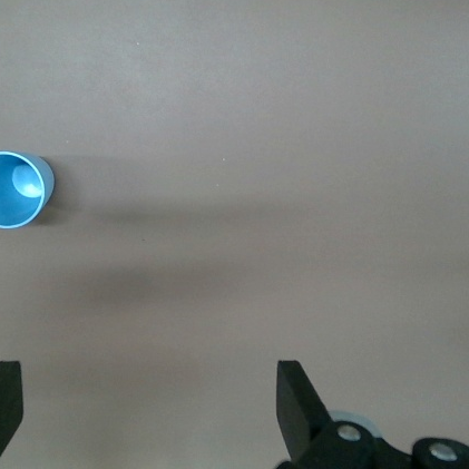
**fingertips to the blue cup, forward component along the approach axis only? Report lengths in cm.**
about 37.4 cm

**From the wrist camera, does the blue cup show up left or right of the gripper?**
left

**up or down in the cam view to aim at the blue cup**
up

